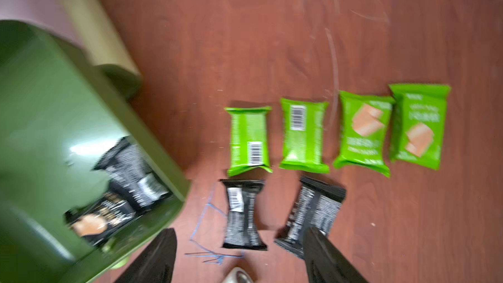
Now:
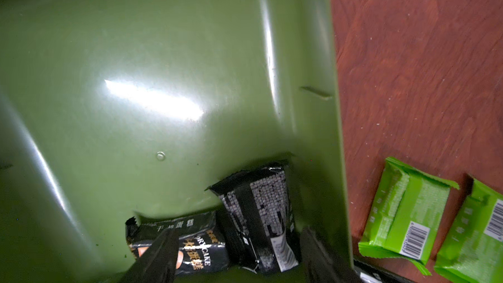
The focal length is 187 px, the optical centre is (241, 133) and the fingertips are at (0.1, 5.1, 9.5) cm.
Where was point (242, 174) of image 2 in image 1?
[113, 151]
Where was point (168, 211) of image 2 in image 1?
[90, 196]
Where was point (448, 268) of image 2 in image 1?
[283, 161]
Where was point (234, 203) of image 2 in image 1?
[114, 171]
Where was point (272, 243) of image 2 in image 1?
[140, 184]
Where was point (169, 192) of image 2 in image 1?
[83, 183]
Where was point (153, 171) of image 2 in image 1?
[67, 174]
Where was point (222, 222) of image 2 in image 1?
[113, 186]
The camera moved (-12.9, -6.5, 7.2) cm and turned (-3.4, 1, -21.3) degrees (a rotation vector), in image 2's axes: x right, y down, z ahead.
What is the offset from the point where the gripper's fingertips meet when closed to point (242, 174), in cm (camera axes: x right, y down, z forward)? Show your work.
Match in image 1: (113, 151)
Lens distortion: small
With the camera's turn undone = (113, 151) rotated by (3.4, -1, 21.3) degrees = (112, 91)
Shift in x = 112 − 242 = -130 px
Pixels from centre = 112 − 241 = -129 px
Depth = (focal length × move right − pixels from centre × move ahead) / shift = (187 × (-12.9) − (-129) × 7.2) / (-130) = (-2412.3 − (-928.8)) / (-130) = -1483.5 / (-130) = 11.4 cm
Right of the camera ≈ 0.1 cm
Down from the camera ≈ 2.3 cm
Offset = (right, down, depth) − fingertips = (0.1, 2.3, 11.4) − (0.1, 5.1, 9.5) = (0.0, -2.8, 1.9) cm
Between the fingers? no
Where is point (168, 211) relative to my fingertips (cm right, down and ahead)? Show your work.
Match in image 1: (90, 196)
Lens distortion: small
With the camera's turn undone = (90, 196) rotated by (3.4, -1, 21.3) degrees = (75, 125)
Shift in x = 75 − 168 = -93 px
Pixels from centre = 75 − 241 = -166 px
Depth = (focal length × move right − pixels from centre × move ahead) / shift = (187 × (-12.9) − (-166) × 7.2) / (-93) = (-2412.3 − (-1195.2)) / (-93) = -1217.1 / (-93) = 13.1 cm
Right of the camera ≈ -5.0 cm
Down from the camera ≈ 5.1 cm
Offset = (right, down, depth) − fingertips = (-5.0, 5.1, 13.1) − (0.1, 5.1, 9.5) = (-5.1, 0.0, 3.6) cm
Between the fingers? no
